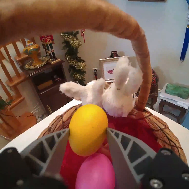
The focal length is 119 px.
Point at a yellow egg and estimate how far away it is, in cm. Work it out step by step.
Location: (88, 130)
Endpoints: (83, 156), (92, 104)
Size in pixels = √((92 - 83)² + (156 - 104)²) = 53 px
Actual size ≈ 5.5 cm
Depth = focal length × actual size / size in pixels = 119 × 5.5 / 53 = 12.3 cm
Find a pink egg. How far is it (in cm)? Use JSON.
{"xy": [95, 180], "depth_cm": 10.6}
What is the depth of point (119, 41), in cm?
124.7
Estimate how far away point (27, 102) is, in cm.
131.1
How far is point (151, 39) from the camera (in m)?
1.10
